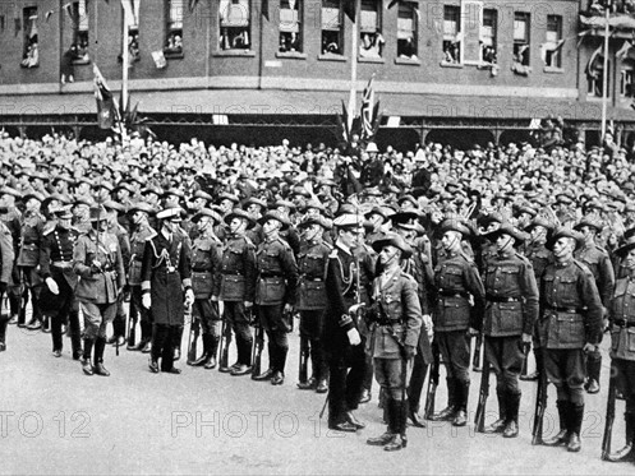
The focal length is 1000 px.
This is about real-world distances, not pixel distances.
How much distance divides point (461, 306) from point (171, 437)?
3.13 m

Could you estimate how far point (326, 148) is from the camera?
28262 mm

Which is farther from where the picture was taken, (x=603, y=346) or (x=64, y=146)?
(x=64, y=146)

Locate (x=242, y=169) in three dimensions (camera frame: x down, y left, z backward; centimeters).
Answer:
(-152, 166, -2203)

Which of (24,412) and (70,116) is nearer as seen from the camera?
(24,412)

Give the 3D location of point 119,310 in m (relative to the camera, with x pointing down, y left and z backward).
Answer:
(1.01, 2.76, -13.88)

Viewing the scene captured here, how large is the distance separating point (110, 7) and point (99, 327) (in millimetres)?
24319

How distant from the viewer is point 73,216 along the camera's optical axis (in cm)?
1381

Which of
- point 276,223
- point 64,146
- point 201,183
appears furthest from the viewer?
point 64,146

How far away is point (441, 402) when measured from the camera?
11172 mm

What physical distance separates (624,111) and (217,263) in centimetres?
3022

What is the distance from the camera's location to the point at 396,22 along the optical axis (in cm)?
3397

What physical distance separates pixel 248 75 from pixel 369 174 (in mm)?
10864

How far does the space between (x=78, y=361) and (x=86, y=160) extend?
11804 millimetres

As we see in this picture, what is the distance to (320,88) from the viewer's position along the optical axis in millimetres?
31759

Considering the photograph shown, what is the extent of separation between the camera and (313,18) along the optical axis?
3190 centimetres

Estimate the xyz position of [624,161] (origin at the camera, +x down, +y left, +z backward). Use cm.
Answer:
(-218, -870, -2863)

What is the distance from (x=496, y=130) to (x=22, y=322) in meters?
21.2

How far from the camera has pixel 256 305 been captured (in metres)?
12.1

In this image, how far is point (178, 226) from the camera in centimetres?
1229

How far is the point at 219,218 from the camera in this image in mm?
12836

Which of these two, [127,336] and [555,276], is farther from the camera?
[127,336]

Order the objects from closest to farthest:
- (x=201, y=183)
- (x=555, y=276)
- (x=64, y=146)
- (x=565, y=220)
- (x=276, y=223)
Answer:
(x=555, y=276), (x=276, y=223), (x=565, y=220), (x=201, y=183), (x=64, y=146)
